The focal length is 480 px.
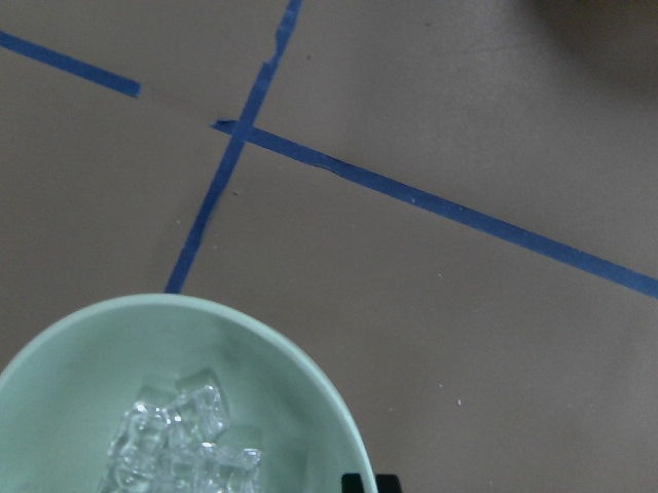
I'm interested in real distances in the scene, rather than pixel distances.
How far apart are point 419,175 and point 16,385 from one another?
0.222 metres

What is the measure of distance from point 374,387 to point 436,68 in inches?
7.64

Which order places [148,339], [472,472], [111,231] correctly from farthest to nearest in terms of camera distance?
[111,231]
[472,472]
[148,339]

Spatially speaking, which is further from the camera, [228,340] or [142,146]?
[142,146]

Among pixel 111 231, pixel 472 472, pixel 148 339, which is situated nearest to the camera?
pixel 148 339

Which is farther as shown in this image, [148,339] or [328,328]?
[328,328]

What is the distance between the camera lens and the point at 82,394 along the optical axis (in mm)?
190

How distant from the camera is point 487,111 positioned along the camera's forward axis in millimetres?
282

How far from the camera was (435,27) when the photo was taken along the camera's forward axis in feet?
0.944

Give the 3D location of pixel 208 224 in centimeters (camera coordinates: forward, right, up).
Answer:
(29.2, -7.5, 1.3)

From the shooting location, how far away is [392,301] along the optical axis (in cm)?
28.0

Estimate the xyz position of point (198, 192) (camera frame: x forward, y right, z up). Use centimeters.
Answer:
(29.3, -8.1, 3.2)

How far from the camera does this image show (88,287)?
0.295 metres

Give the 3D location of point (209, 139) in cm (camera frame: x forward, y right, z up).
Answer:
(29.5, -7.5, 6.6)

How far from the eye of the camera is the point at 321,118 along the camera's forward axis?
0.290 metres

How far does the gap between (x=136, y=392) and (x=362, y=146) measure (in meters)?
0.181

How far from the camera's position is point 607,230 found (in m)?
0.273

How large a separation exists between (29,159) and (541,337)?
1.093 ft

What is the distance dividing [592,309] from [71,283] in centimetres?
31.3

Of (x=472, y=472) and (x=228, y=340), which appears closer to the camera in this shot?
(x=228, y=340)

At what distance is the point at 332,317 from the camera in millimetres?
282

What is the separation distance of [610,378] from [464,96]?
0.601 ft

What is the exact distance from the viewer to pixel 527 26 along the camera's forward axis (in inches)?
11.15
